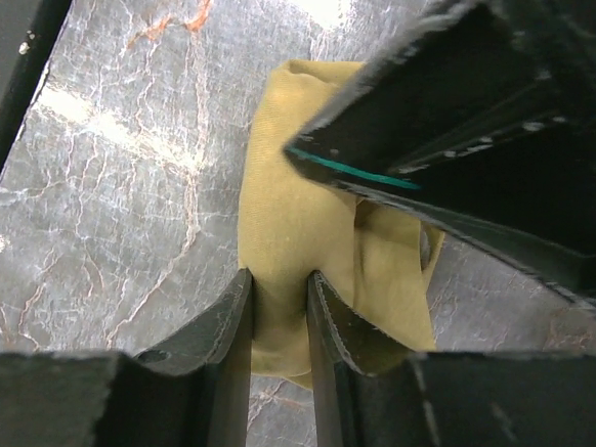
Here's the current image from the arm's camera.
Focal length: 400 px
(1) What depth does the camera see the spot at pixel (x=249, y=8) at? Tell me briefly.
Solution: That's 5.5 inches.
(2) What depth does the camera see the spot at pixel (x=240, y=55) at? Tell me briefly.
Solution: That's 5.7 inches.
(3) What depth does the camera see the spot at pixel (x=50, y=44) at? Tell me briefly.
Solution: That's 5.4 inches.
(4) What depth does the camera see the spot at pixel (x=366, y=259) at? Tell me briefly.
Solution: That's 6.2 inches.
